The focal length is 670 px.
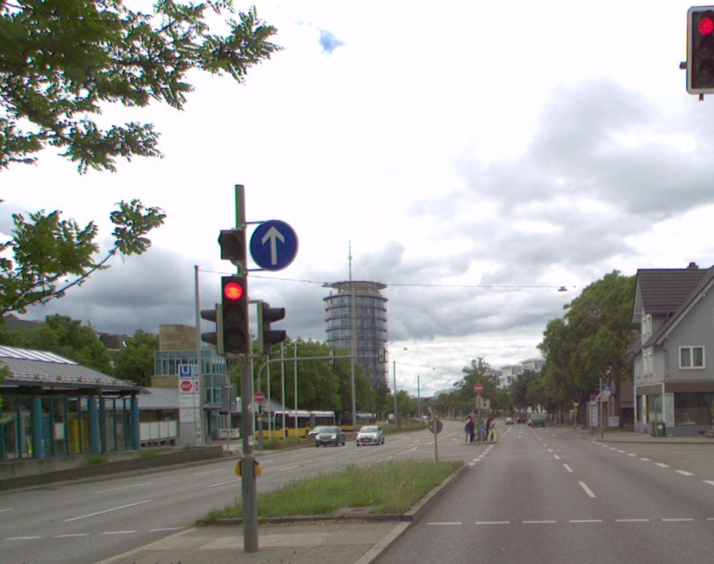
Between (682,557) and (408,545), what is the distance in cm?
327

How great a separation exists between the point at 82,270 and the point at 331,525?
6.31 metres

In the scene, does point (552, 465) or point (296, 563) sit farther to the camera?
point (552, 465)

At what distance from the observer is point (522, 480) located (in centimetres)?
1515

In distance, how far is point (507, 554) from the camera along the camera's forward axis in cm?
690

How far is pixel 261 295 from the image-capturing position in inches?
329

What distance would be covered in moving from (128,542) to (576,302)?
188ft

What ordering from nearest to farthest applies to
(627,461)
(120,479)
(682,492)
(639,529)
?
(639,529) < (682,492) < (627,461) < (120,479)

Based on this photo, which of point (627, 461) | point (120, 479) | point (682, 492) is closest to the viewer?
point (682, 492)

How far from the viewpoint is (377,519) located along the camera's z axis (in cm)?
963

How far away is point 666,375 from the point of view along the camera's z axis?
39.7 meters

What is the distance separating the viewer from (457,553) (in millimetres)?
7278

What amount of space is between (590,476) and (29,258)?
46.0ft

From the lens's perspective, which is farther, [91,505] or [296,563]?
[91,505]

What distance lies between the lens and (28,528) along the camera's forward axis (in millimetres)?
11942

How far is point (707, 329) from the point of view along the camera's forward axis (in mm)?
39646

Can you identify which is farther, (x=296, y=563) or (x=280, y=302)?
(x=280, y=302)

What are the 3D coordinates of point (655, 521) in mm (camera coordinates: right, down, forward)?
(4255, 3324, 8530)

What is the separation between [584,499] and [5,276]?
9.74 metres

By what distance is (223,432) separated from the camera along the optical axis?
225 ft

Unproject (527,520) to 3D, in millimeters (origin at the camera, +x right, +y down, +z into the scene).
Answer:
(2499, 3433, 9222)

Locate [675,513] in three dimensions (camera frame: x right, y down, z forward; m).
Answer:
(5.00, 3.52, 9.35)

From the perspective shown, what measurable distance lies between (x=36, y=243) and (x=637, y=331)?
58092 mm
